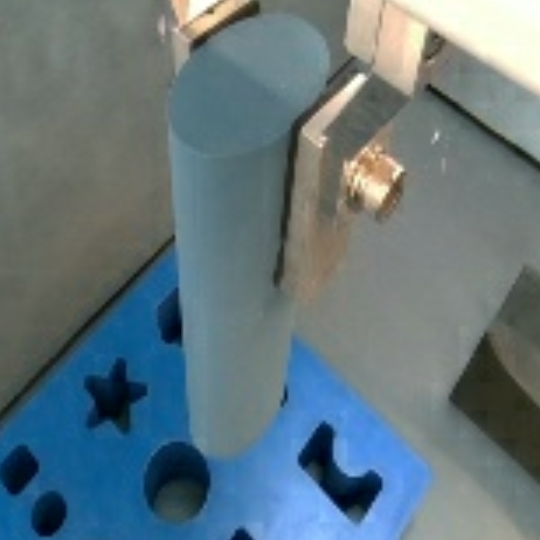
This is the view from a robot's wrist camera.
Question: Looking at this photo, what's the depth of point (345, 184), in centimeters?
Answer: Looking through the camera, point (345, 184) is about 11.7 cm away.

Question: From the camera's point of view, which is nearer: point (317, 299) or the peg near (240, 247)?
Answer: Of point (317, 299) and the peg near (240, 247), the one in front from the camera's view is the peg near (240, 247).

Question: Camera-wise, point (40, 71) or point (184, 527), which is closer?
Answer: Looking at point (40, 71) and point (184, 527), what sits nearer the lens is point (184, 527).

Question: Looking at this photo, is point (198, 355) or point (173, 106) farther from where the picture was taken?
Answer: Between point (198, 355) and point (173, 106), the object deeper in the scene is point (198, 355).

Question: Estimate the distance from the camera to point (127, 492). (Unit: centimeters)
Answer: The distance from the camera to point (127, 492) comes out to 33.9 cm.

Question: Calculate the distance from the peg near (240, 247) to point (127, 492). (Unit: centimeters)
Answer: The estimated distance from point (127, 492) to the peg near (240, 247) is 25.5 cm.

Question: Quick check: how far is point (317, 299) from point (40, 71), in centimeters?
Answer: Point (40, 71) lies at a distance from point (317, 299) of about 26.3 cm.

